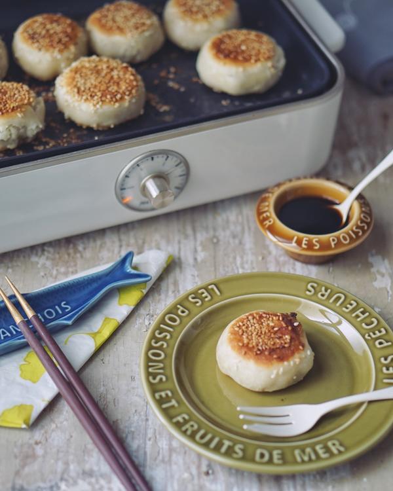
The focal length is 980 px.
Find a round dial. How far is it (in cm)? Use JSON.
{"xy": [152, 180], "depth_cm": 72.7}
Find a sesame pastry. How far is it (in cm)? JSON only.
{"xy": [264, 351], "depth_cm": 63.9}
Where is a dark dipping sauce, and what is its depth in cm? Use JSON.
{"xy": [311, 215], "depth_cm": 74.8}
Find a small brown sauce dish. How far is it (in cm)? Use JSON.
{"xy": [312, 219], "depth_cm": 74.5}
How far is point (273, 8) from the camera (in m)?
0.832
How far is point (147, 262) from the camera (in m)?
0.740
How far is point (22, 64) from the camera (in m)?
0.801
